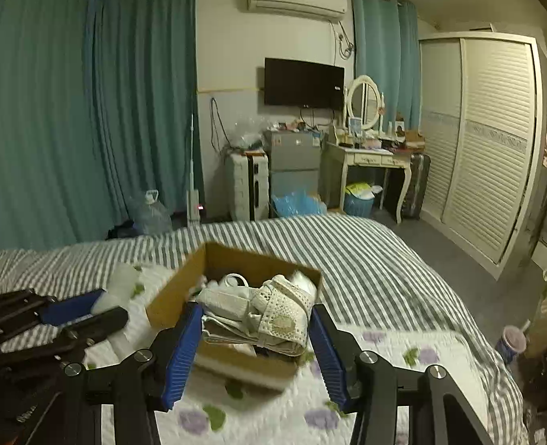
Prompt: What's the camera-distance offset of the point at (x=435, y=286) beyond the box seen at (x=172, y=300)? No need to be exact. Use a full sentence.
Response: The depth gap between the box seen at (x=172, y=300) and the farther point at (x=435, y=286) is 12 cm.

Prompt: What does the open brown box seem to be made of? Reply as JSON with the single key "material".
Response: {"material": "cardboard"}

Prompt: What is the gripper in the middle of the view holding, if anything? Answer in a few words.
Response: a light-coloured patterned bundle

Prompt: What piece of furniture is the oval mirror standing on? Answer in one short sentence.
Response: The oval mirror is on the white dressing table.

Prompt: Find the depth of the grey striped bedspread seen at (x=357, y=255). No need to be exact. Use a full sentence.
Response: The grey striped bedspread seen at (x=357, y=255) sits 58 cm from the camera.

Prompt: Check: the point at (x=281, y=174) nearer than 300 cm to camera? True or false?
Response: True.

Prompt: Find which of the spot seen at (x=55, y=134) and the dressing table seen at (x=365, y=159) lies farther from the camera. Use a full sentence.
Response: Of the pair the spot seen at (x=55, y=134) and the dressing table seen at (x=365, y=159), the one farther out is the dressing table.

